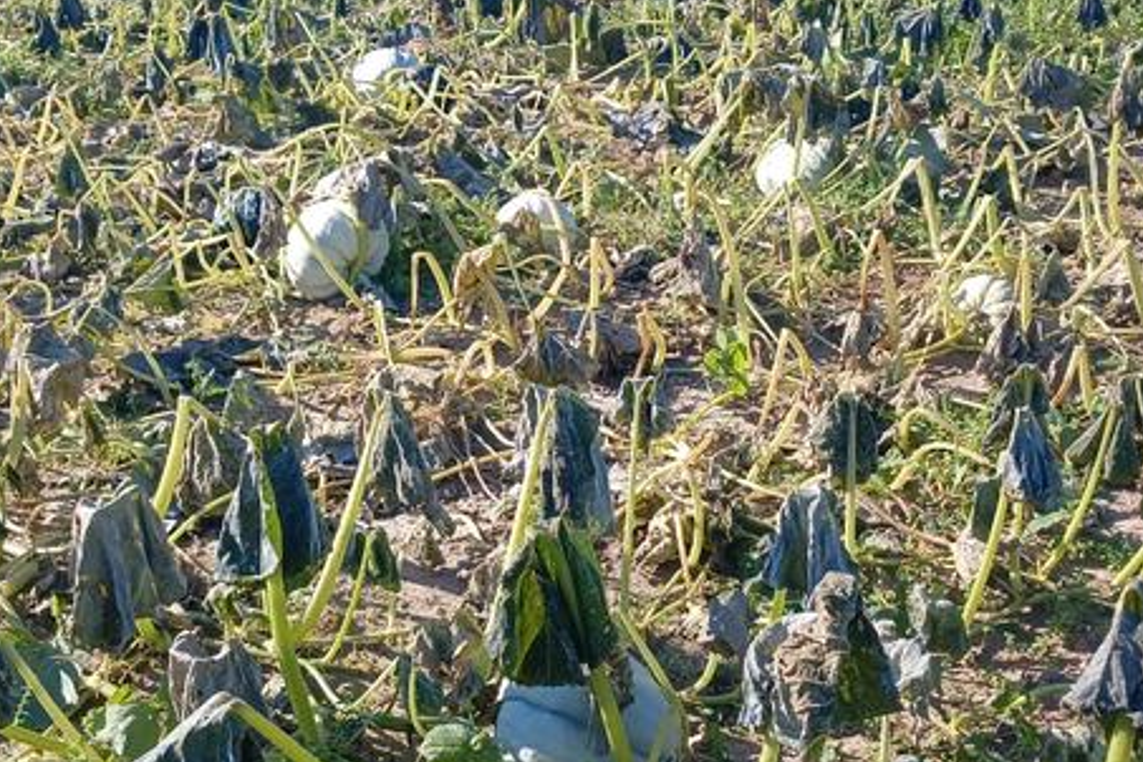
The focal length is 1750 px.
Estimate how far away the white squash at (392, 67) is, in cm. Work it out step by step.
Edges: (352, 86), (424, 58)
True size ≈ 33.2 cm
Size in pixels = sqrt((424 - 352)^2 + (86 - 58)^2) = 77 px
Distance = focal length * true size / size in pixels = 1750 * 33.2 / 77 = 754.5 cm
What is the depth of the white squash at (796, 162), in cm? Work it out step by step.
Edges: (753, 173), (839, 152)
True size ≈ 30.2 cm
Size in pixels = sqrt((839 - 753)^2 + (173 - 152)^2) = 89 px
Distance = focal length * true size / size in pixels = 1750 * 30.2 / 89 = 593.8 cm
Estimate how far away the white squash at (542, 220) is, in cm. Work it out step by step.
Edges: (495, 224), (579, 225)
True size ≈ 26.1 cm
Size in pixels = sqrt((579 - 495)^2 + (225 - 224)^2) = 84 px
Distance = focal length * true size / size in pixels = 1750 * 26.1 / 84 = 543.8 cm
